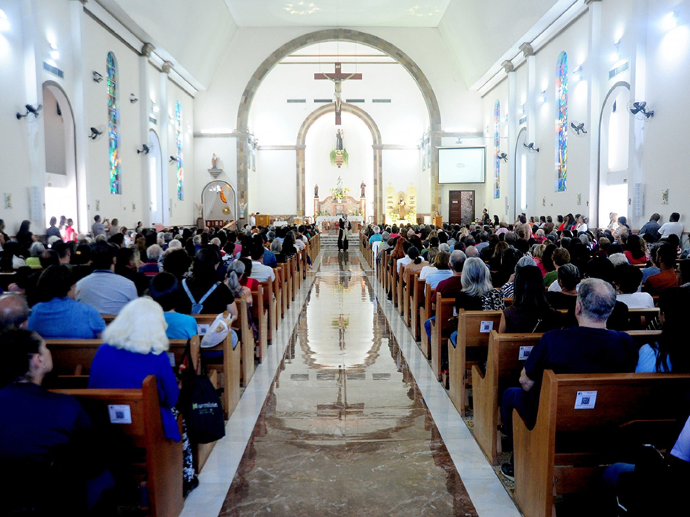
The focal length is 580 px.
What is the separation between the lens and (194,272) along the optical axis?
4.31m

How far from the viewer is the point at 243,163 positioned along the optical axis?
21.8 meters

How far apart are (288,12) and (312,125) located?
820 centimetres

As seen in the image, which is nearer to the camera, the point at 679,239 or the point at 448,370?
the point at 448,370

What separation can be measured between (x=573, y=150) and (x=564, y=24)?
3028 millimetres

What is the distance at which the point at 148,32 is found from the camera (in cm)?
1423

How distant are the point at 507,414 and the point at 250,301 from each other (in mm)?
2690

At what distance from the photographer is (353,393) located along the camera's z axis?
14.6 ft

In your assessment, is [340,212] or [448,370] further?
[340,212]

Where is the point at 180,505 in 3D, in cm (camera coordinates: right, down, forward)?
(-77, 117, 276)

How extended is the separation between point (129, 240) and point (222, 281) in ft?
19.0

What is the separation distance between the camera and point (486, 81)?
20.2 metres

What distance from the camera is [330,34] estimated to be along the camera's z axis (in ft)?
69.4

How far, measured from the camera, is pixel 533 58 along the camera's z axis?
1619 centimetres

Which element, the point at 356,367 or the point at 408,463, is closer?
the point at 408,463

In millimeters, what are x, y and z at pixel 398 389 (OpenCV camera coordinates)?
(414, 1022, 4544)

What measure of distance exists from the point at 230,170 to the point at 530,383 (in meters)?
20.3

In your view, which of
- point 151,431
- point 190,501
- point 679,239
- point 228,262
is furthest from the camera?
point 679,239

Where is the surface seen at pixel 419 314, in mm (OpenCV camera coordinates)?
(790, 591, 6155)

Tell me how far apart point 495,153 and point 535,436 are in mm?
18824

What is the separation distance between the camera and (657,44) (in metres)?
10.0

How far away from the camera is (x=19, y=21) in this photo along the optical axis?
962cm

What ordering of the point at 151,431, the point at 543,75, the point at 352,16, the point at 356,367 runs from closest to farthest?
1. the point at 151,431
2. the point at 356,367
3. the point at 543,75
4. the point at 352,16
